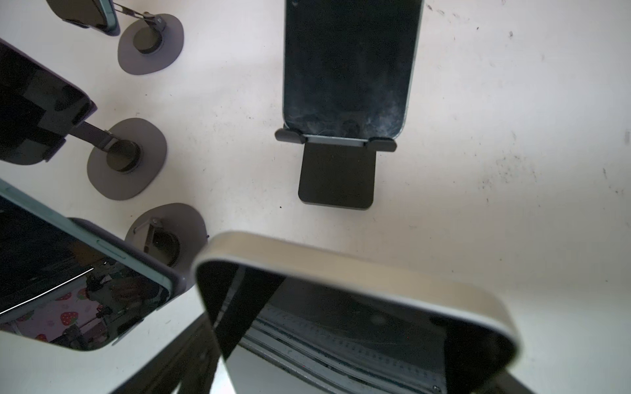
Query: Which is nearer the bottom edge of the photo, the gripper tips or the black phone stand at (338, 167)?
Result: The gripper tips are nearer the bottom of the photo than the black phone stand at (338, 167).
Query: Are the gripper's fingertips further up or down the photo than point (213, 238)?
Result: The gripper's fingertips are further down in the photo.
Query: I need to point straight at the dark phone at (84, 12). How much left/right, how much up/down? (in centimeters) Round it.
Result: Slide 22 cm to the left and 13 cm up.
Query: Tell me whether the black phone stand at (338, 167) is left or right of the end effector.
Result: Confirmed: right.
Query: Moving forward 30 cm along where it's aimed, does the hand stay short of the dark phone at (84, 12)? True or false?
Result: False
